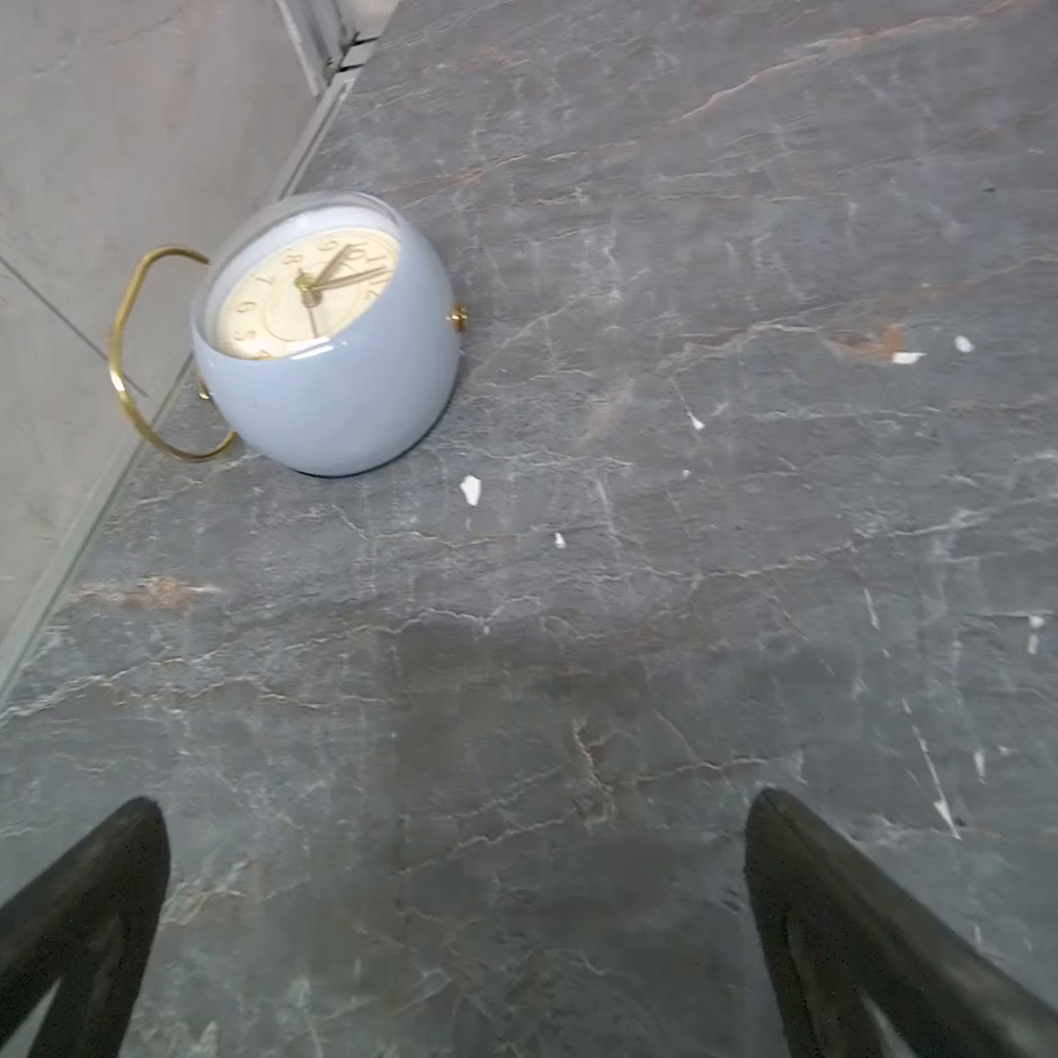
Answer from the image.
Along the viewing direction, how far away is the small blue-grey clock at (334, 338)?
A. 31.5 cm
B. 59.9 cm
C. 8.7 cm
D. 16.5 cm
D
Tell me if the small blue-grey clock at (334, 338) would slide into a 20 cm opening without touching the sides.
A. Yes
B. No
A
